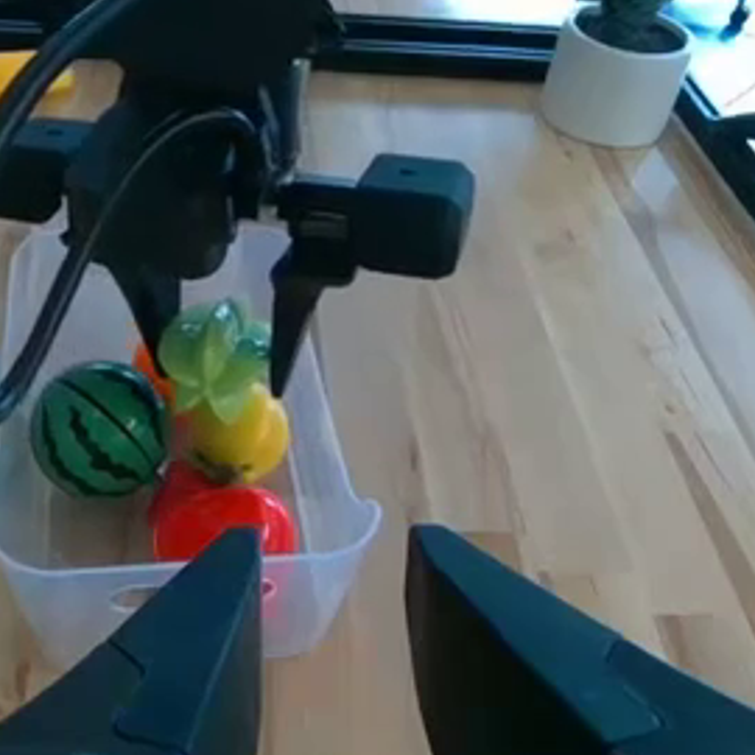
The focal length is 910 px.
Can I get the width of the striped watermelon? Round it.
2 in

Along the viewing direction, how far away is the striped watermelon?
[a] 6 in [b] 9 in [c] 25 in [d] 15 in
d

